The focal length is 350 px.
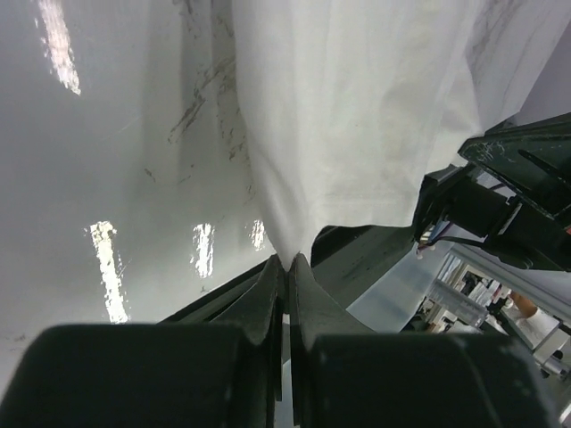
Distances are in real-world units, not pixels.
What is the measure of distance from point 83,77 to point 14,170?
0.029 metres

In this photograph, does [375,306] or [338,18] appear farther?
[375,306]

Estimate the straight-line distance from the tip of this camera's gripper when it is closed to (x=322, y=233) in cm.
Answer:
11.1

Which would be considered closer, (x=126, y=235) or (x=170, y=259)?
(x=126, y=235)

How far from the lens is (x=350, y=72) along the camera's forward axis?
164 millimetres

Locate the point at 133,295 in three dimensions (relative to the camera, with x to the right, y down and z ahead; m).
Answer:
(-0.064, 0.032, 0.140)

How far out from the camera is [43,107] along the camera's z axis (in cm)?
8.4

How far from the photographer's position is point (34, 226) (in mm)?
97

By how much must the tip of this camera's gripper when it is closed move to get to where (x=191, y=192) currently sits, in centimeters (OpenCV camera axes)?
(-3.7, -2.8, -1.5)

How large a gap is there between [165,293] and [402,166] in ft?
0.505

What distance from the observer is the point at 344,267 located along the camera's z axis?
31.5cm

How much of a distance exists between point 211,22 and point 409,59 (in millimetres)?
125

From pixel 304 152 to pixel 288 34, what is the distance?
0.054 metres

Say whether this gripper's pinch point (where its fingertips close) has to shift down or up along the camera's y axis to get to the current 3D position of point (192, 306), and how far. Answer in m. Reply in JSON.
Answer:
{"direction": "down", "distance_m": 0.027}

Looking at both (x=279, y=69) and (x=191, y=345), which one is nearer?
(x=191, y=345)

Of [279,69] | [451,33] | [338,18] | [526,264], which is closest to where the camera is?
[279,69]

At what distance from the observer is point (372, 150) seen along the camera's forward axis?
204 mm

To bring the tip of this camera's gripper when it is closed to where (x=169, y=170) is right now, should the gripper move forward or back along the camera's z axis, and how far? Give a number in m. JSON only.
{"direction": "back", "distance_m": 0.027}

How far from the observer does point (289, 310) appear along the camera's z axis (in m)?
0.085

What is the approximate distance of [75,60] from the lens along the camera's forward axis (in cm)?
8.4

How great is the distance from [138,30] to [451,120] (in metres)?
0.205

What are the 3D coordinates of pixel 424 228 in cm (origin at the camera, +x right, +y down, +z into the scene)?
(17.1, 1.7, 44.8)

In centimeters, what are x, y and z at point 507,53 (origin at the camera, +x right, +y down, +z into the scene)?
(22.5, -16.9, 35.9)

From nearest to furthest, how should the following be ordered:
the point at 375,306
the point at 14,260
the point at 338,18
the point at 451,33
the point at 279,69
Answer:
the point at 14,260
the point at 279,69
the point at 338,18
the point at 451,33
the point at 375,306

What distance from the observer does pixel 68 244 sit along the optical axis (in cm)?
10.8

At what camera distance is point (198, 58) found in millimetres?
108
